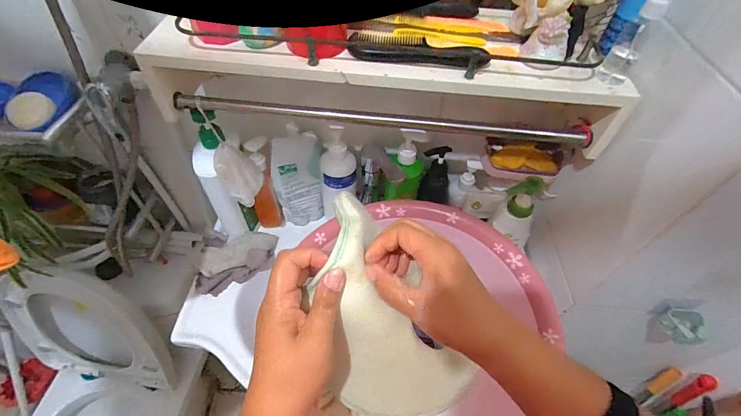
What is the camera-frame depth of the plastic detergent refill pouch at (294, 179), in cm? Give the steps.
Edge pixels: (297, 134), (301, 225)
Actual span across the view ~ 17.5 cm
Apparent span = sqrt((301 - 297)**2 + (225 - 134)**2) = 91 px
Focal length ~ 350 px
Distance = focal length * actual span / apparent span = 350 * 17.5 / 91 = 67.3 cm
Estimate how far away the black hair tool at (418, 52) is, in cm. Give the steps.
Edge pixels: (348, 46), (490, 58)
Actual span across the view ~ 17.9 cm
Apparent span = sqrt((490 - 348)**2 + (58 - 46)**2) = 143 px
Distance = focal length * actual span / apparent span = 350 * 17.9 / 143 = 43.8 cm
